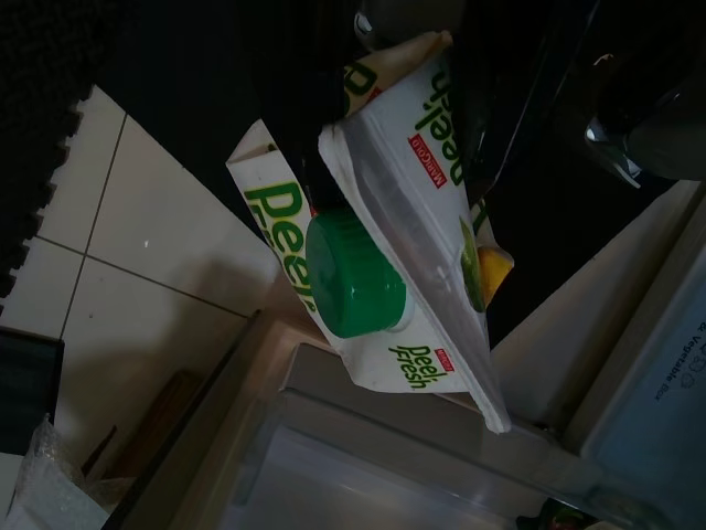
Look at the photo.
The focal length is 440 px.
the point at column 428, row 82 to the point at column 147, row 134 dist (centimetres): 67.1
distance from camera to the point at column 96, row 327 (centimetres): 71.0
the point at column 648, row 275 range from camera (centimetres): 69.2
